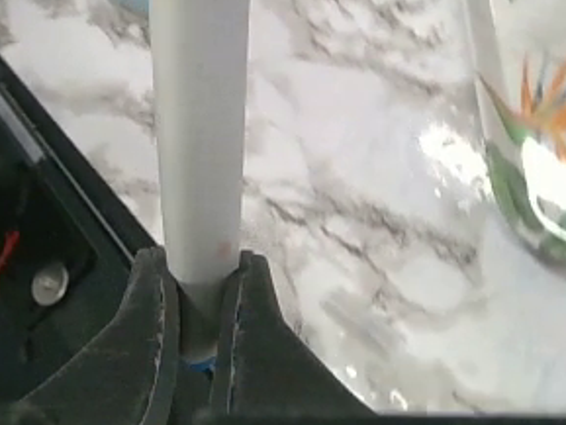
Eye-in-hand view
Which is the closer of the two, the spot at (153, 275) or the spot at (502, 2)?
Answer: The spot at (153, 275).
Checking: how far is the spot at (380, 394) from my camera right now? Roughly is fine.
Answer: 15 inches.
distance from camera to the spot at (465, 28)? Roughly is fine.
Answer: 16 inches.
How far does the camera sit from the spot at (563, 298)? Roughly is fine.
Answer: 14 inches.
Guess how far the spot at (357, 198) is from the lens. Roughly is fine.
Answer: 16 inches.
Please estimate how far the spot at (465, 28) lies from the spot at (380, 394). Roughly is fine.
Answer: 8 inches.
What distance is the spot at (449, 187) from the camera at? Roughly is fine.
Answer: 15 inches.
